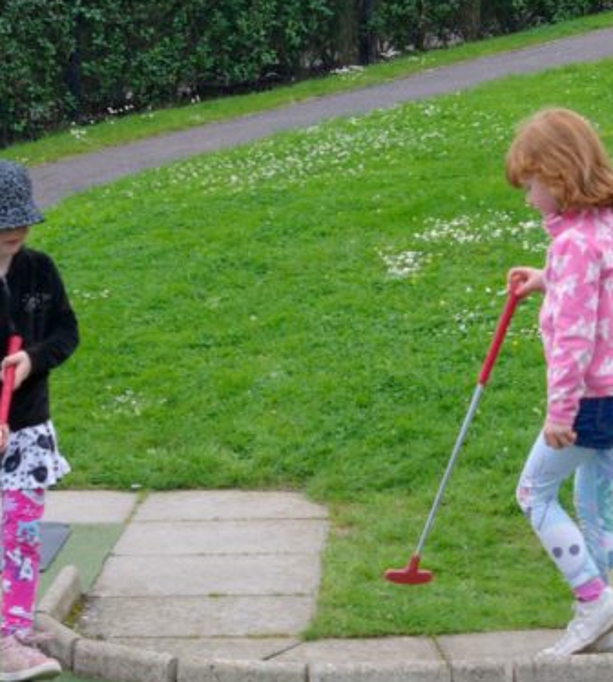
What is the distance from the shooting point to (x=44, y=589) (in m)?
6.64

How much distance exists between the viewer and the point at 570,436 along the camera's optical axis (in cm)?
553

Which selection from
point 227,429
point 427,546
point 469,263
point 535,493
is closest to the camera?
point 535,493

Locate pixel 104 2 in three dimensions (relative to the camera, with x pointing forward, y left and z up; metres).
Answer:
(20.41, 2.18, 3.65)

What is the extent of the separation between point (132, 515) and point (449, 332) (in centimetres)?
263

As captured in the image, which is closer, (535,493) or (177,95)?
(535,493)

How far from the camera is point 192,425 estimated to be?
29.5 feet

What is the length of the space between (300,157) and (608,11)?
453 inches

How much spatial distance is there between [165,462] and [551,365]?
3308 millimetres

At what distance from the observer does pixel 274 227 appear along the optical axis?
1255 cm

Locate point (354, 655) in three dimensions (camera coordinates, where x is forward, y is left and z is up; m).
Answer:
(5.87, -0.15, -0.96)

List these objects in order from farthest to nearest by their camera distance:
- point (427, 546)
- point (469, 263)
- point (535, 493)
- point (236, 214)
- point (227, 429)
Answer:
point (236, 214) → point (469, 263) → point (227, 429) → point (427, 546) → point (535, 493)

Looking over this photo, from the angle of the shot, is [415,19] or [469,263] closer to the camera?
[469,263]

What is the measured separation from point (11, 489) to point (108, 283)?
18.9 ft

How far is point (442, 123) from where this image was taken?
1629 centimetres

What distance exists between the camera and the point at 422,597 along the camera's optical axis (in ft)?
21.2

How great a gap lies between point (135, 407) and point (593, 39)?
1467 centimetres

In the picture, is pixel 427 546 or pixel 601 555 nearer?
pixel 601 555

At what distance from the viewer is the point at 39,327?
5985mm

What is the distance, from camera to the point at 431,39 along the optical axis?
24.4 metres

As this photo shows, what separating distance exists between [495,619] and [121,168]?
36.5 feet

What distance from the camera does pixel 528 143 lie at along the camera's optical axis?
5.58m

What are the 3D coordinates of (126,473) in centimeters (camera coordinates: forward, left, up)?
(844, 79, -58)
